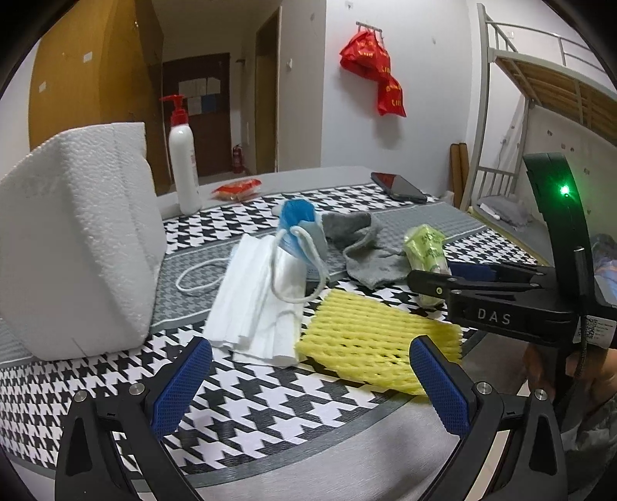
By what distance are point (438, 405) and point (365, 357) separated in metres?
0.069

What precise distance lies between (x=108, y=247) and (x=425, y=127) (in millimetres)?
2051

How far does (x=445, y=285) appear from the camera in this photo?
14.7cm

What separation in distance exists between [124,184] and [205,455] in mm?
202

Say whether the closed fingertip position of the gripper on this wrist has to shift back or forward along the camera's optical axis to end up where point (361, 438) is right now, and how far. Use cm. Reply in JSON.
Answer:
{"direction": "back", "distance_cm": 2.2}

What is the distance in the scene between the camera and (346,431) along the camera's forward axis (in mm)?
113

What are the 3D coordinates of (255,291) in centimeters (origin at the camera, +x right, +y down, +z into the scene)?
(-4.3, 1.8, 18.1)

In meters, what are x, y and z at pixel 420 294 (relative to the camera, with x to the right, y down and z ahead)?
(0.093, 0.022, 0.186)

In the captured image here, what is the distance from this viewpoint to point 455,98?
55.52 inches

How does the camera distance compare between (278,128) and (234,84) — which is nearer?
(278,128)

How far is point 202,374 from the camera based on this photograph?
0.093m

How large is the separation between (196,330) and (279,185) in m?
0.363

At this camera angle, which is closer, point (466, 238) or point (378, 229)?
point (378, 229)

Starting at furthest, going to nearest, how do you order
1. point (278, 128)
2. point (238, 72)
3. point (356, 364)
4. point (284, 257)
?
point (238, 72)
point (278, 128)
point (284, 257)
point (356, 364)

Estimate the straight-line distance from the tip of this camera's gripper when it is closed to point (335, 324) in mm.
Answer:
33

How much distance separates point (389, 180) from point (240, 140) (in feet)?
11.839

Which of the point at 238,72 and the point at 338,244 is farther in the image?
the point at 238,72

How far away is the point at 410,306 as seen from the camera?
195 mm

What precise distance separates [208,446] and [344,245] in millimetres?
238

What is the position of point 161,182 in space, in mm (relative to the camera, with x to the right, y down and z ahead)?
(-1881, -1086, 2439)

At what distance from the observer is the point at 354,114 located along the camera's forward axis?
1232 millimetres

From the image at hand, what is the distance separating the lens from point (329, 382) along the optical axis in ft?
0.460

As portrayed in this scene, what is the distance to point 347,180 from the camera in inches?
19.48

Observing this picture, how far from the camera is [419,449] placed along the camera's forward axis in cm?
9.8

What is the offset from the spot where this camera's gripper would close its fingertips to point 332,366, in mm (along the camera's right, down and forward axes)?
(14, 26, 7)

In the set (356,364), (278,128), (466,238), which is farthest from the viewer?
(278,128)

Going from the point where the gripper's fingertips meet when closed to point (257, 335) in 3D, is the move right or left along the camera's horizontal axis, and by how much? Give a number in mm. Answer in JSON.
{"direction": "left", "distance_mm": 37}
